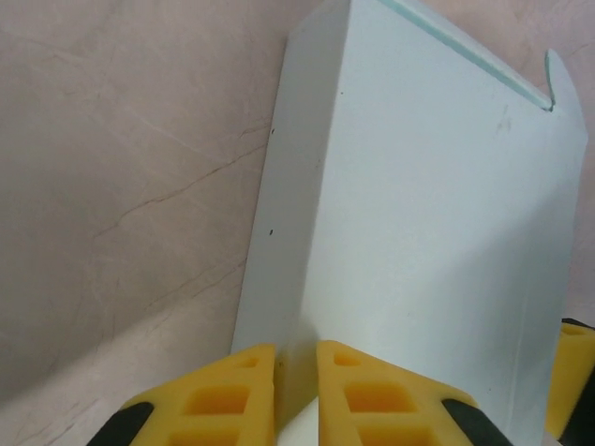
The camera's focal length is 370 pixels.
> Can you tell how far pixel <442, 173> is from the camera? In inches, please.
The depth is 4.6 inches.
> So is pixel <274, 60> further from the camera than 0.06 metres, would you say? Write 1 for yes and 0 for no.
1
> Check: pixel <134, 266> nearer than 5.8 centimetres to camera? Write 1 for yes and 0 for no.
0
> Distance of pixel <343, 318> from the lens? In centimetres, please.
Roughly 9.8 centimetres from the viewpoint.
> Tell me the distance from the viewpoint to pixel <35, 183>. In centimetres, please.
It's roughly 9.2 centimetres from the lens.
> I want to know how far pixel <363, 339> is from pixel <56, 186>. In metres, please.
About 0.092 metres apart.
